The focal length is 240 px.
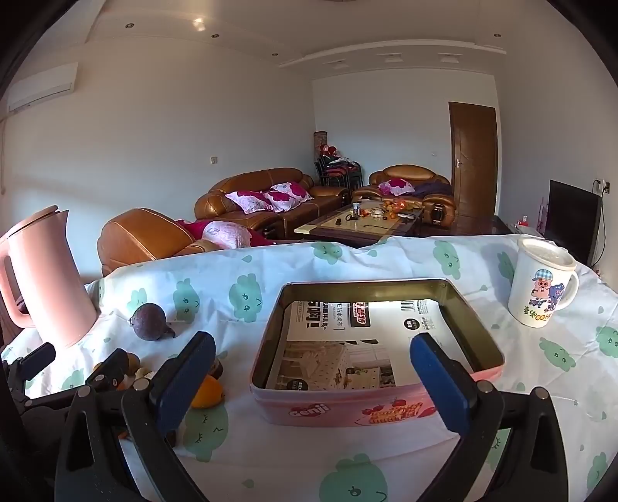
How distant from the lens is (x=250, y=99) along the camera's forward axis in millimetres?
2700

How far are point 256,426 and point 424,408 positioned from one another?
0.131 metres

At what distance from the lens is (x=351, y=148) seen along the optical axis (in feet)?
13.258

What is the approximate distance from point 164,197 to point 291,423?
8.438 ft

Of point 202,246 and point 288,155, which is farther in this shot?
point 288,155

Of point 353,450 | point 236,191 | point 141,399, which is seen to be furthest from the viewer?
point 236,191

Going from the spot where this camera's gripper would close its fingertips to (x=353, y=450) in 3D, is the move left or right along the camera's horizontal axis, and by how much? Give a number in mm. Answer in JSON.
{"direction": "right", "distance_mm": 29}

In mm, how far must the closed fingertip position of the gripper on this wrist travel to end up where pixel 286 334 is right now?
138

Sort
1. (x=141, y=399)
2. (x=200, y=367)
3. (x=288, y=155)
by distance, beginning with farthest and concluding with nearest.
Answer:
(x=288, y=155)
(x=200, y=367)
(x=141, y=399)

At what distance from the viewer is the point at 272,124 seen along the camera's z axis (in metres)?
3.201

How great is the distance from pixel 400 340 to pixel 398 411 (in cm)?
10.1

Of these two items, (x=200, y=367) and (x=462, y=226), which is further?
(x=462, y=226)

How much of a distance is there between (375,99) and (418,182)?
179.8 cm

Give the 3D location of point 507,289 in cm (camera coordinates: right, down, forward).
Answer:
(29.8, 3.6, 26.8)

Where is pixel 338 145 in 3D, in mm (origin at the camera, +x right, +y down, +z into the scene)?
(516, -2321, 4136)

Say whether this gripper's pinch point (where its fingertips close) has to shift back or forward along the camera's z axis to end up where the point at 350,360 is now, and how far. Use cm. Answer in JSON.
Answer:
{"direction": "forward", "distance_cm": 8.8}

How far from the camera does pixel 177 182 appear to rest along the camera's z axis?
214.5cm

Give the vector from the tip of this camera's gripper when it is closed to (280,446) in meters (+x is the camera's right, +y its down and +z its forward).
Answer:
(-0.024, 0.098, 0.009)

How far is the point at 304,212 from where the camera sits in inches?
102.85

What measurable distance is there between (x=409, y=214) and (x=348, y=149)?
277.8cm

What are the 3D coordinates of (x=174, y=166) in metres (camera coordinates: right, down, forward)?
(-1.465, -1.060, 2.064)

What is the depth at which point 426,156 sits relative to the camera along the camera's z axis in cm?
349.8

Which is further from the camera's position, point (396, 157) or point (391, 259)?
point (396, 157)

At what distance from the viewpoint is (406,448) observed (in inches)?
4.91

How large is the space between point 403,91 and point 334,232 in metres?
3.598

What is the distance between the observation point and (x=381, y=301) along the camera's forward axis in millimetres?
281

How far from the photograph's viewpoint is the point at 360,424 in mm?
151
